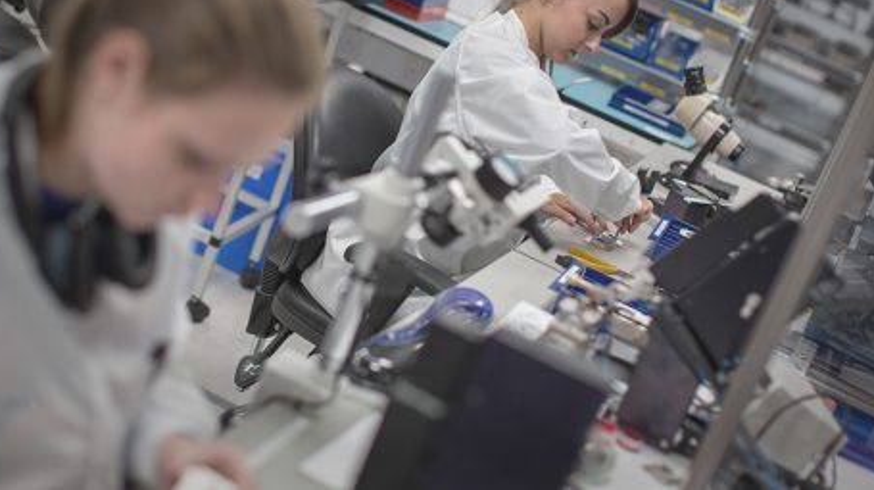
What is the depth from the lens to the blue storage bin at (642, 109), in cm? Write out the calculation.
Opposite edges: (611, 95), (685, 131)
Actual size across the line of sight ≈ 33.0 cm
Apparent size = √((685 - 611)² + (131 - 95)²) = 82 px
Focal length ≈ 1090 px
Depth = focal length · actual size / apparent size = 1090 · 33.0 / 82 = 438.7 cm
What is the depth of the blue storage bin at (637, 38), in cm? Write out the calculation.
Opposite edges: (644, 10), (623, 55)
Actual size across the line of sight ≈ 21.7 cm
Apparent size = √((644 - 623)² + (55 - 10)²) = 50 px
Depth = focal length · actual size / apparent size = 1090 · 21.7 / 50 = 473.1 cm
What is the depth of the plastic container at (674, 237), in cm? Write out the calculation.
Opposite edges: (649, 257), (693, 227)
Actual size across the line of sight ≈ 12.6 cm
Apparent size = √((693 - 649)² + (257 - 227)²) = 53 px
Depth = focal length · actual size / apparent size = 1090 · 12.6 / 53 = 259.1 cm
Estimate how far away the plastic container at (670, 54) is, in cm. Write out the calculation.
Opposite edges: (683, 34), (663, 71)
Actual size across the line of sight ≈ 18.6 cm
Apparent size = √((683 - 663)² + (71 - 34)²) = 42 px
Depth = focal length · actual size / apparent size = 1090 · 18.6 / 42 = 482.7 cm
